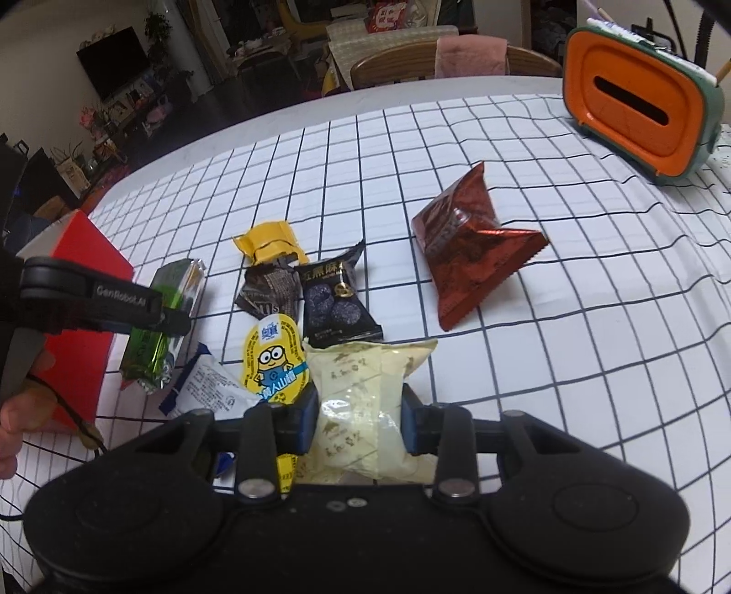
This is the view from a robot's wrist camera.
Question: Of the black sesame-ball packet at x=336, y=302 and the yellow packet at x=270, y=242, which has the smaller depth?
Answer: The black sesame-ball packet.

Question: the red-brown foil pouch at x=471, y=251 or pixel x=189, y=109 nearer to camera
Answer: The red-brown foil pouch at x=471, y=251.

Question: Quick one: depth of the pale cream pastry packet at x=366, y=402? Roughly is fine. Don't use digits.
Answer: Thirteen centimetres.

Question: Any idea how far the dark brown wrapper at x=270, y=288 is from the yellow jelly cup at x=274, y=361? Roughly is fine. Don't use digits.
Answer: Five centimetres.

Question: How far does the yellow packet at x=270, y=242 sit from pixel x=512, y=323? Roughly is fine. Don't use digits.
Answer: Twenty centimetres.

